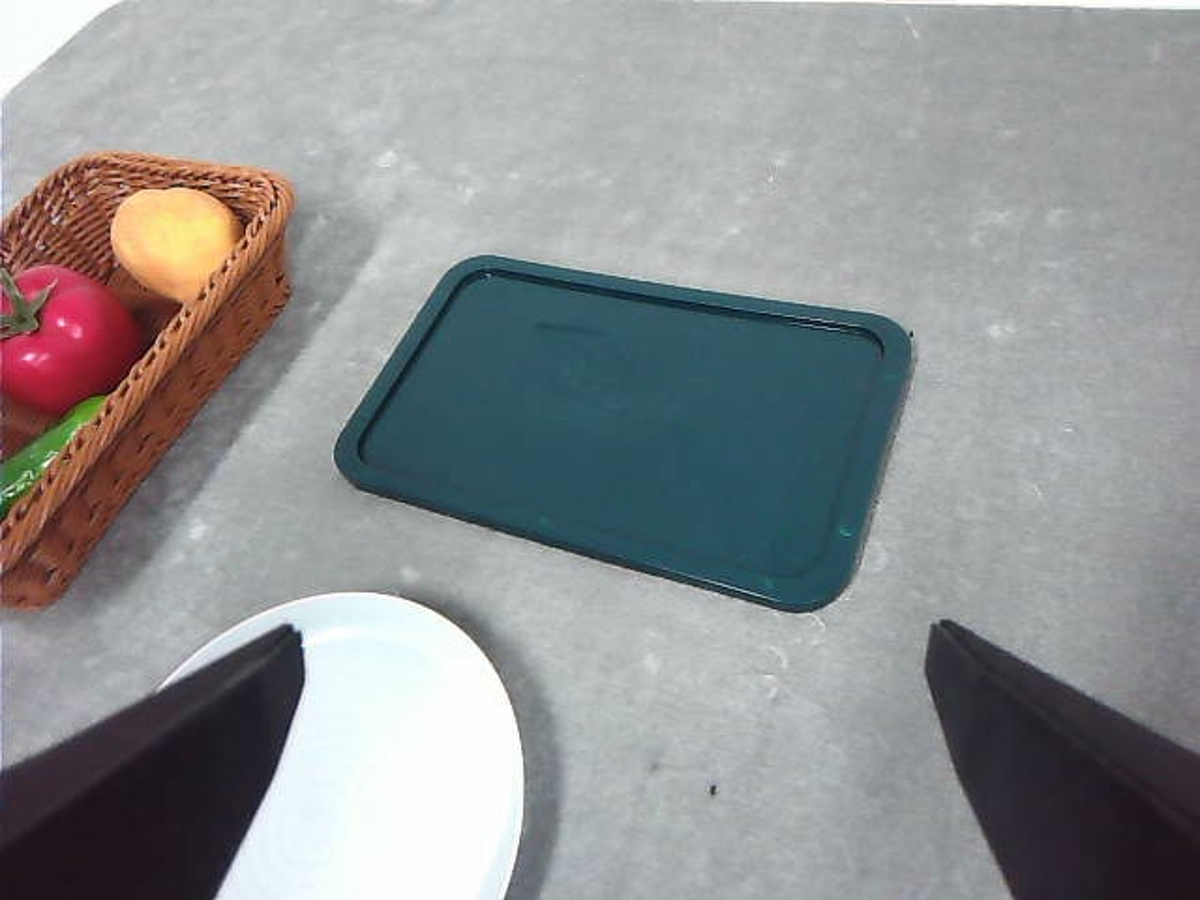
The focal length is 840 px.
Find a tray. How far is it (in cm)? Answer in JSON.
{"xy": [677, 432], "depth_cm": 41.5}
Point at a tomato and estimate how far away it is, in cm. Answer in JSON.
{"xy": [72, 342], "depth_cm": 45.9}
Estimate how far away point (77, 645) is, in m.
0.417
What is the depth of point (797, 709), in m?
0.335
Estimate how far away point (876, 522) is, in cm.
37.3
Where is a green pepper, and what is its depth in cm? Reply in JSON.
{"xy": [23, 469], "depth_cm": 43.1}
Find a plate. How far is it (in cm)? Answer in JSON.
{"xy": [394, 797], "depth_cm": 34.1}
